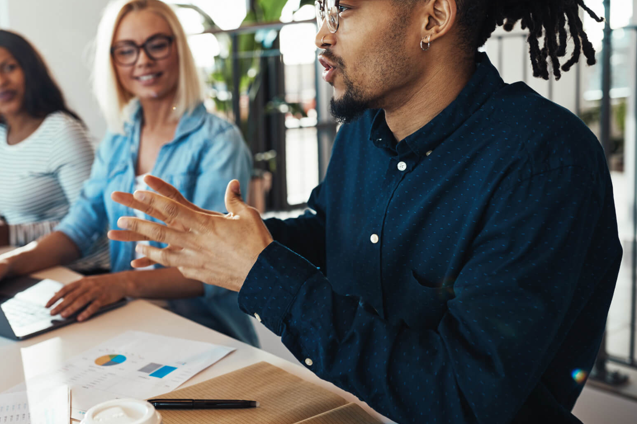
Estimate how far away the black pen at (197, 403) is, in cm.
81.8
